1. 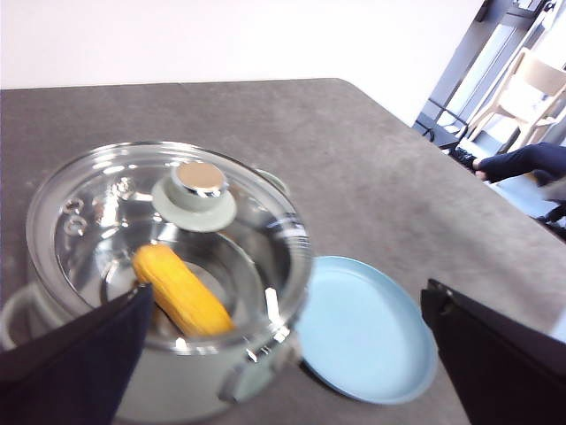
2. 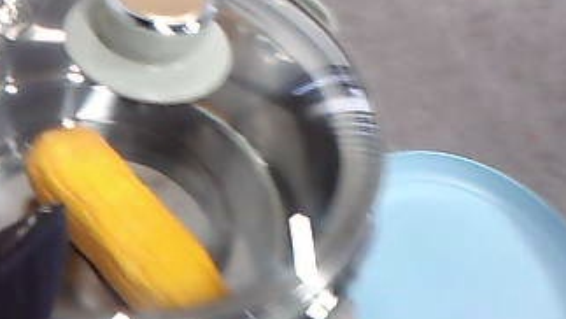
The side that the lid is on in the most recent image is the left.
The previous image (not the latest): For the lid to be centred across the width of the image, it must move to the right.
